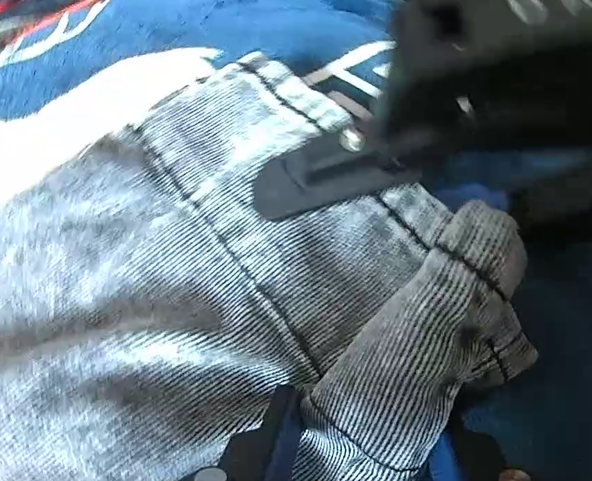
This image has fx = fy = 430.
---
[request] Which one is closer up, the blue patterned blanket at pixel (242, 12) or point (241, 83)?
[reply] Point (241, 83)
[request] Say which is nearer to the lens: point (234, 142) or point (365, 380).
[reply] Point (365, 380)
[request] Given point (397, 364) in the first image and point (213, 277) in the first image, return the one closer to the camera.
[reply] Point (397, 364) in the first image
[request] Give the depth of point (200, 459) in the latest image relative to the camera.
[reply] About 96 mm
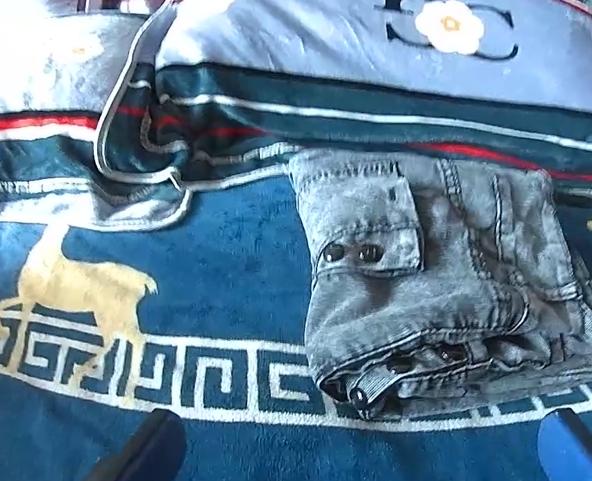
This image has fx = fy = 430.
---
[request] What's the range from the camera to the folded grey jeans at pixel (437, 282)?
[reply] About 250 mm
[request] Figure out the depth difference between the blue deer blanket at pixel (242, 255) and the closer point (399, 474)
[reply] About 144 mm
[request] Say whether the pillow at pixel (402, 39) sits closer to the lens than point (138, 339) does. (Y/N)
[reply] N
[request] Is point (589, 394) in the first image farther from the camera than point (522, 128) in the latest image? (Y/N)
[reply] N
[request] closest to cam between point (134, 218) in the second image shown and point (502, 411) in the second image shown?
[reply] Point (502, 411) in the second image shown
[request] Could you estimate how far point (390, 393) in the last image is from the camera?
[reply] About 226 mm
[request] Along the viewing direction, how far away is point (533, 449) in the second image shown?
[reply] About 214 mm
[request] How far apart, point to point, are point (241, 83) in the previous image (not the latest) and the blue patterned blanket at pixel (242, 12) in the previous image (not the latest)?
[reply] About 95 mm
